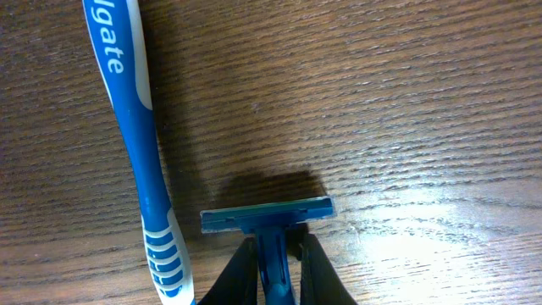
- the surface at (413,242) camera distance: 96 millimetres
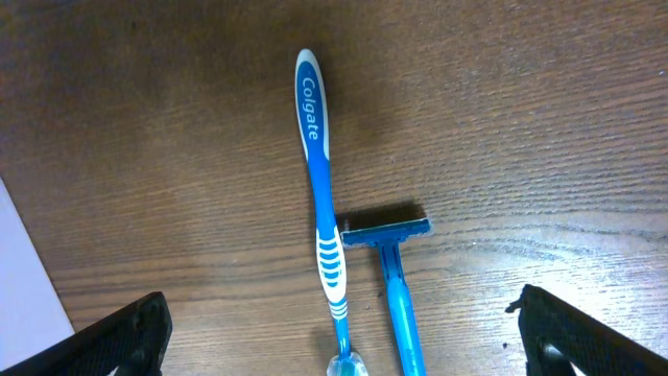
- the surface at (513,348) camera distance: 170 millimetres
